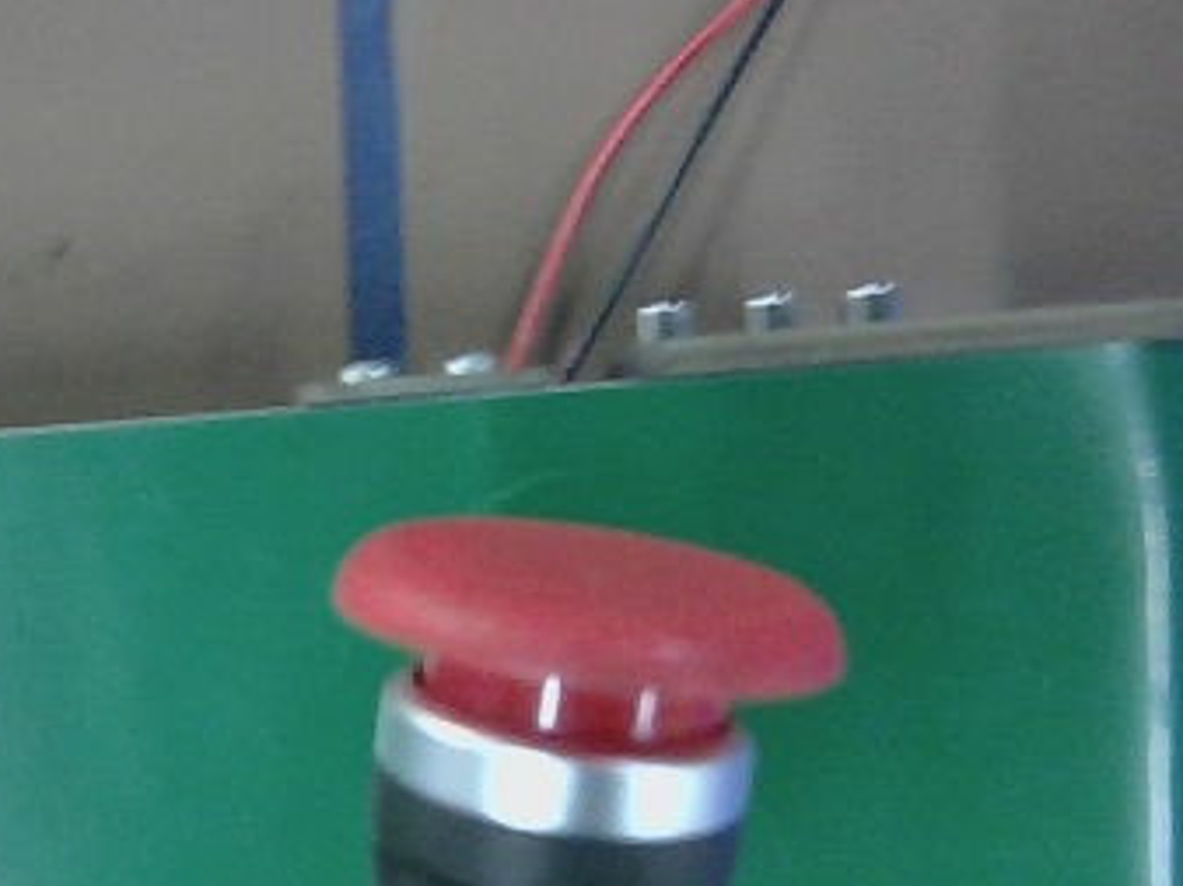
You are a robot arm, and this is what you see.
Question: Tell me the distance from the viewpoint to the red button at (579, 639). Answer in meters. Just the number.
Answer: 0.128

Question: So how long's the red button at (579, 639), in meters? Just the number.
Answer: 0.043

